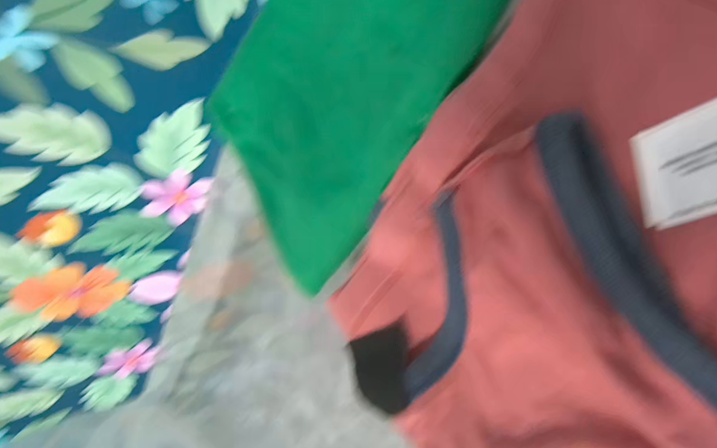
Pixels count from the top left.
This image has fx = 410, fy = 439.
farthest of the green cloth at pixel (x=369, y=64) and point (x=499, y=76) ... The green cloth at pixel (x=369, y=64).
point (x=352, y=200) distance to camera ... 245 mm.
point (x=112, y=85) camera range ... 348 mm.
point (x=716, y=382) distance from lens ... 97 mm.
point (x=221, y=245) range from camera ... 424 mm.
point (x=85, y=21)-point (x=147, y=279) closer to camera ... Point (x=85, y=21).
est. distance the green cloth at pixel (x=369, y=64) to point (x=112, y=85) ... 207 mm.
